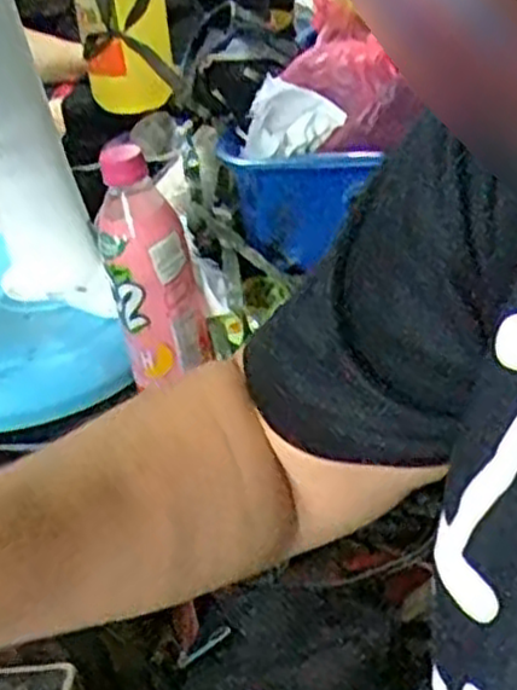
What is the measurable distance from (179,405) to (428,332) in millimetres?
110

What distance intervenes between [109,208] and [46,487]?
13.06 inches

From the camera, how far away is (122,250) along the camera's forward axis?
0.60 m

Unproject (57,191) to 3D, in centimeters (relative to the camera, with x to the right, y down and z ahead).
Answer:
(-16.0, -12.2, 69.6)

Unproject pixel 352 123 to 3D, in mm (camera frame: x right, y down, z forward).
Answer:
(73, -173, 692)

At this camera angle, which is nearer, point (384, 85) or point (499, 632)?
point (499, 632)

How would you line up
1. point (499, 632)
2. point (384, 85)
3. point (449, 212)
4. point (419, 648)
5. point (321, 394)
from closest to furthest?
1. point (499, 632)
2. point (449, 212)
3. point (321, 394)
4. point (419, 648)
5. point (384, 85)

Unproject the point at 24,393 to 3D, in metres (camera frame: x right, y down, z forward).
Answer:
(-0.179, 0.037, 0.675)

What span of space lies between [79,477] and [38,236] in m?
0.44

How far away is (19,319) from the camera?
28.12 inches

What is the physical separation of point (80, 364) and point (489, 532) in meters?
0.48

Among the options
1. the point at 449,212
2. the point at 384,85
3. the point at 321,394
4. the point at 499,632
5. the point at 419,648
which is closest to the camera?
the point at 499,632

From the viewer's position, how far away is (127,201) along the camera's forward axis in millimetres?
593

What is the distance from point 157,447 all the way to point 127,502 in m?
0.03

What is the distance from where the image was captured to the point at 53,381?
0.68 meters

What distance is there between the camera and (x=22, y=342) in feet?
2.27

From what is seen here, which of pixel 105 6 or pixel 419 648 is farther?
pixel 105 6

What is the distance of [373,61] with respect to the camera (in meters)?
0.67

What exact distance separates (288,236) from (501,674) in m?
0.48

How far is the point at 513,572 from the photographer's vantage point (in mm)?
245

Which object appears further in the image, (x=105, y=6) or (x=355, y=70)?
(x=105, y=6)

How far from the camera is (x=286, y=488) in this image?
372 millimetres

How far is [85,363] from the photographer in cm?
69.1
